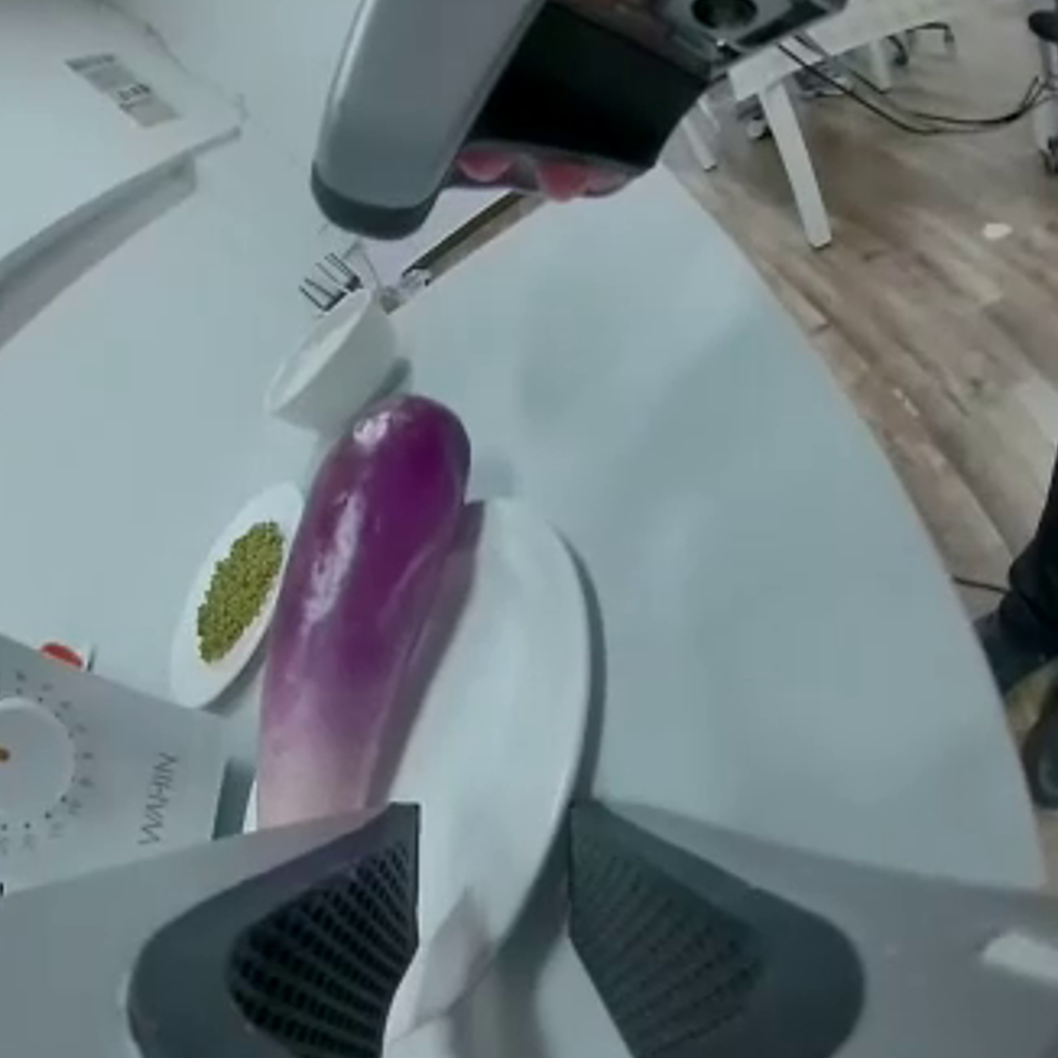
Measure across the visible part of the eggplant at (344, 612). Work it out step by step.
True span ≈ 4.6 cm
Opposite edges: (281, 591), (422, 639)
Span in the image = √((422 - 281)² + (639 - 591)²) = 149 px
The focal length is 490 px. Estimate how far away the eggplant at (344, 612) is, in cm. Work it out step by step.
Depth = focal length × true span / span in the image = 490 × 4.6 / 149 = 15.1 cm
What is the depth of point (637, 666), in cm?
12.1
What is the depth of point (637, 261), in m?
0.21
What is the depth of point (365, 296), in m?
0.28
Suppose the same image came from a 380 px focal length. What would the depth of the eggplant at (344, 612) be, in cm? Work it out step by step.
Depth = focal length × true span / span in the image = 380 × 4.6 / 149 = 11.7 cm
